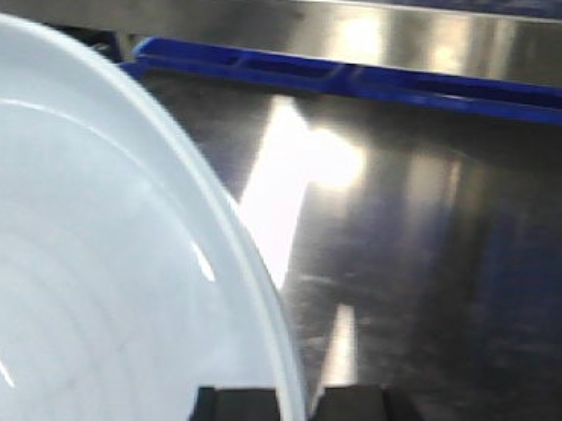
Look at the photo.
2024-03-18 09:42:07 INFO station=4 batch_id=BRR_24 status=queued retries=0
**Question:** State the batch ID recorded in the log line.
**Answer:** The batch ID is BRR_24.

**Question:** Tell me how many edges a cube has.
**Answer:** A cube has 12 edges.

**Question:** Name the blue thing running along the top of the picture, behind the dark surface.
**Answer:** A blue plastic tray or rail

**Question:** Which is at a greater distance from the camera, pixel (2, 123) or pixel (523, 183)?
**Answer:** pixel (523, 183)

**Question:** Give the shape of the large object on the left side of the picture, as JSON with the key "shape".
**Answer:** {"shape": "round"}

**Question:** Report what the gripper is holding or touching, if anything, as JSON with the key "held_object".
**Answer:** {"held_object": "white dish"}

